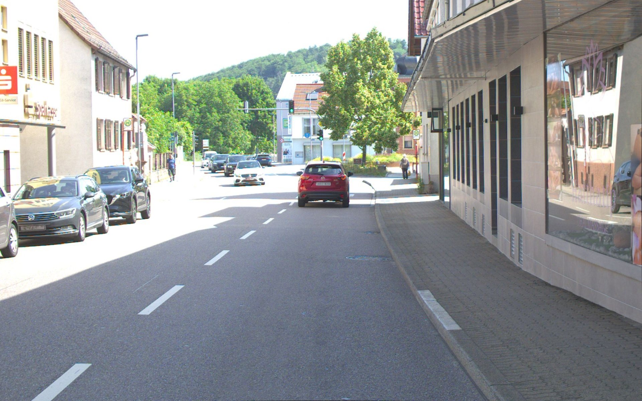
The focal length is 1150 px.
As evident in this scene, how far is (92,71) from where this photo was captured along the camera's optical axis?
1950 inches

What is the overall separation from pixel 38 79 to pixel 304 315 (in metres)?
27.0

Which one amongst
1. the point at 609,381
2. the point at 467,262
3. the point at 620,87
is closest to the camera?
the point at 609,381

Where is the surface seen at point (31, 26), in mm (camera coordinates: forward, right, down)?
(36445, -9136, -5372)

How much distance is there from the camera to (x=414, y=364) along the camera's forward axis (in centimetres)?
923

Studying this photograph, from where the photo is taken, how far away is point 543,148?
45.7 feet

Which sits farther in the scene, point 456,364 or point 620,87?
point 620,87

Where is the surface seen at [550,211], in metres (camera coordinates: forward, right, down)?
(13.36, 2.71, 0.18)

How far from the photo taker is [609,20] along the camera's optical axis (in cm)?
1160

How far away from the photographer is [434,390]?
26.8 ft

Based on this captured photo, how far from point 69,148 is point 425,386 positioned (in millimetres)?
35588

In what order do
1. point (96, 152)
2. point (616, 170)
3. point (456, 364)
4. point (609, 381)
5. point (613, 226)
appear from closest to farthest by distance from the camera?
point (609, 381) → point (456, 364) → point (613, 226) → point (616, 170) → point (96, 152)

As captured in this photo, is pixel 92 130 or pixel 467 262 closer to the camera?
pixel 467 262

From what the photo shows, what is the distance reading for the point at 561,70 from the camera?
13.7m

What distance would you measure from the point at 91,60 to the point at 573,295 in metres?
39.5

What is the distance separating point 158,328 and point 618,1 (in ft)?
17.0

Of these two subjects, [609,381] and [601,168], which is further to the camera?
[601,168]

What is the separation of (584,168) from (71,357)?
23.1 ft

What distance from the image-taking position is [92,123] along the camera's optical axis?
49.6 metres

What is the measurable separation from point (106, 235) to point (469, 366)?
1845cm

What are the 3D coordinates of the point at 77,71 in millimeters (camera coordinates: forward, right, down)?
(49473, -10431, -5368)

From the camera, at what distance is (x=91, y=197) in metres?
25.5

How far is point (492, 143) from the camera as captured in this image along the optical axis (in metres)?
21.4
